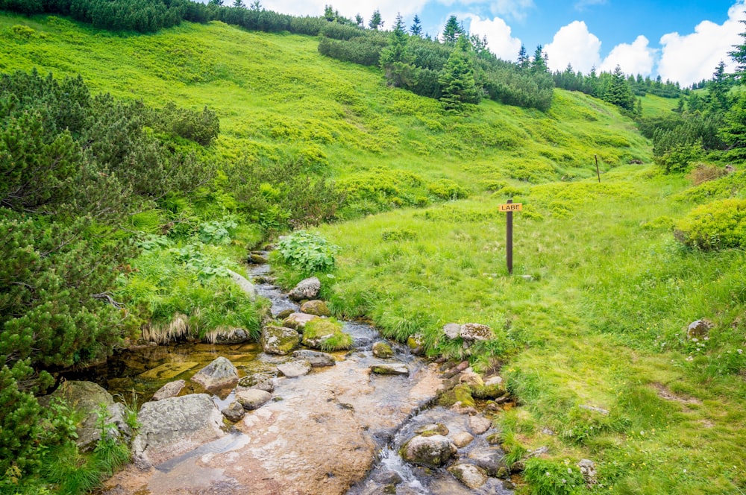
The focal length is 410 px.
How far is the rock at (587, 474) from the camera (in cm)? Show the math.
Endpoints: (581, 459), (593, 486)
True size: about 35.9 cm
Size in pixels = sqrt((593 - 581)^2 + (486 - 459)^2) = 30 px
Depth = focal length * true size / size in pixels = 410 * 35.9 / 30 = 490.6 cm
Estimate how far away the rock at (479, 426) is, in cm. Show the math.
Endpoints: (468, 424), (491, 424)
True size: about 35.0 cm
Size in pixels = 491 - 468 = 23 px
Depth = focal length * true size / size in pixels = 410 * 35.0 / 23 = 623.9 cm
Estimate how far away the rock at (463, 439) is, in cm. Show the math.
Endpoints: (453, 443), (472, 435)
True size: about 30.0 cm
Size in pixels = sqrt((472 - 453)^2 + (443 - 435)^2) = 21 px
Depth = focal length * true size / size in pixels = 410 * 30.0 / 21 = 585.7 cm
